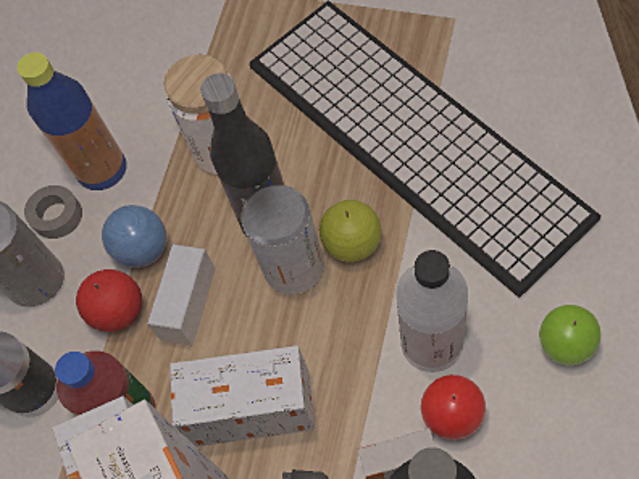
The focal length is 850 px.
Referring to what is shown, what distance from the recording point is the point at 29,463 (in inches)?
33.90

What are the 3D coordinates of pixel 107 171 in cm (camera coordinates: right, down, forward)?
(-23.4, -7.3, 98.2)

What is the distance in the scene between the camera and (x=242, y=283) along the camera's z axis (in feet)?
3.040

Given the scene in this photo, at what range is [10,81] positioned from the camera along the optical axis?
3.589ft

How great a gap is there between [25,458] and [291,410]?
29.2 cm

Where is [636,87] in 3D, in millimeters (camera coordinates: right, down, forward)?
(778, -372, 2069)

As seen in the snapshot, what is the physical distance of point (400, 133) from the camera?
972mm

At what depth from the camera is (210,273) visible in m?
0.923

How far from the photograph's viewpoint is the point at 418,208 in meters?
0.932

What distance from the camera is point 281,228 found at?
2.662 feet

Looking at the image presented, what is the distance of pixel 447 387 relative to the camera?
2.573ft

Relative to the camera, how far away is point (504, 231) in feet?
2.947

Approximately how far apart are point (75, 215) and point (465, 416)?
491 mm

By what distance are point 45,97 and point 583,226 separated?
56.2 centimetres

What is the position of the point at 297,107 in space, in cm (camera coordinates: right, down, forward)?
(-2.4, -15.3, 101.9)
